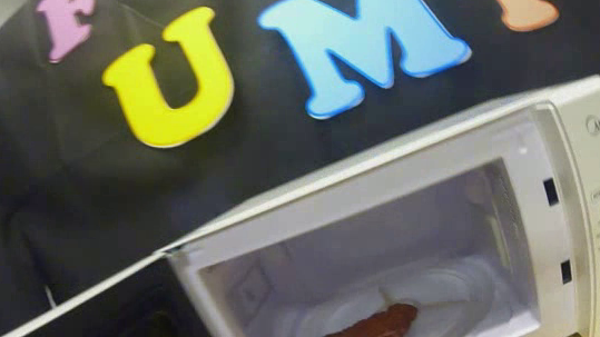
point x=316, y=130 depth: 67.6 cm
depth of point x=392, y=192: 22.2 cm
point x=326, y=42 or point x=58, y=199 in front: point x=326, y=42
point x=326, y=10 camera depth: 67.6 cm
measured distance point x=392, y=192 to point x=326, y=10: 59.5 cm
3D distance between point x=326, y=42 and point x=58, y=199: 76.9 cm
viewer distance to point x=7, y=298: 64.5 cm
